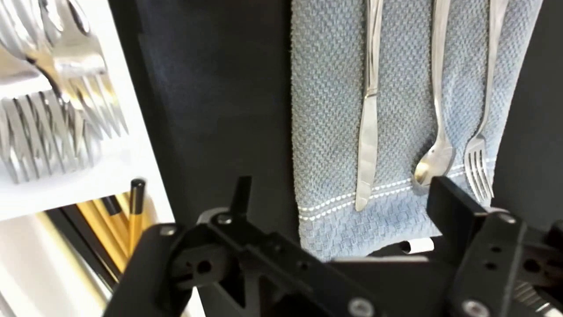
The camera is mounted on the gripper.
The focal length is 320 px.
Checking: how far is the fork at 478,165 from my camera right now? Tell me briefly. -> About 31.0 cm.
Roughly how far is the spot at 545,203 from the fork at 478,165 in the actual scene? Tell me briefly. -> Somewhere around 15.0 cm.
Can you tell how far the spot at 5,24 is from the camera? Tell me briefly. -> Estimated at 16.7 cm.
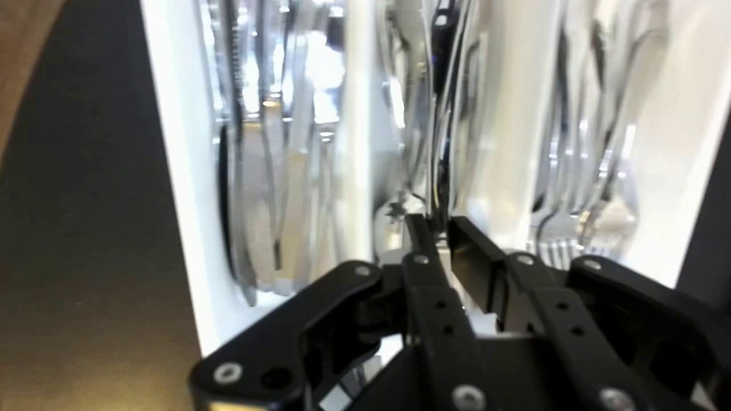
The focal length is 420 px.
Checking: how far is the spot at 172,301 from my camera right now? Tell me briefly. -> About 28.3 cm.
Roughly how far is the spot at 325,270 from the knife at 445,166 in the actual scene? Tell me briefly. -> Somewhere around 10.2 cm.
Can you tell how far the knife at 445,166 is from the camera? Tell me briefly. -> Estimated at 25.9 cm.
